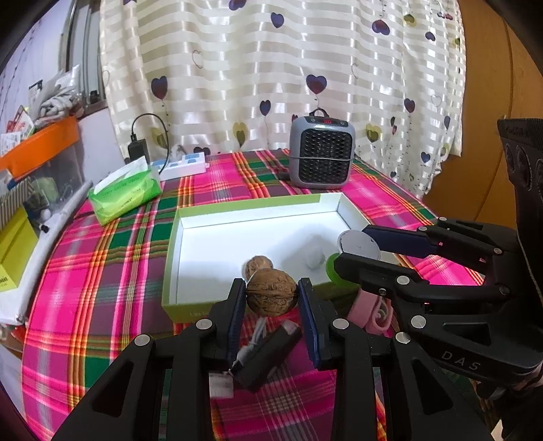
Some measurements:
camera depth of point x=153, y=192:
0.324 meters.
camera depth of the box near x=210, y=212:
0.272 meters.
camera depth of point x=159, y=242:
0.256 meters.
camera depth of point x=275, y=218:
0.300 meters.
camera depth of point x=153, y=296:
0.193 meters.
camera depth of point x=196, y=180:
0.399 meters.
